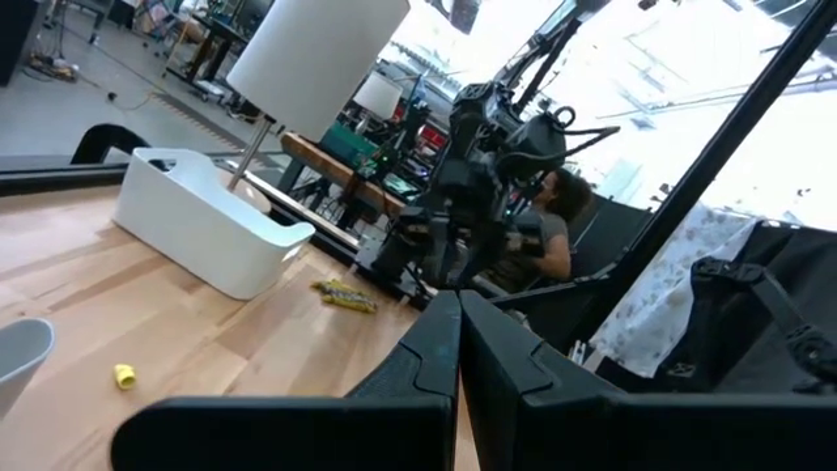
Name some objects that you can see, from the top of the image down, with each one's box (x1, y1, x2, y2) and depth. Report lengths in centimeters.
white table lamp: [226, 0, 409, 190], 57.2 cm
white table lamp: [353, 72, 403, 135], 255.8 cm
green box: [319, 122, 378, 167], 203.4 cm
black chair: [71, 123, 150, 165], 57.1 cm
white plastic bin: [112, 148, 315, 301], 44.3 cm
white floral cloth: [590, 203, 759, 378], 257.2 cm
small yellow object: [311, 280, 377, 314], 62.3 cm
small yellow object: [114, 364, 136, 390], 29.3 cm

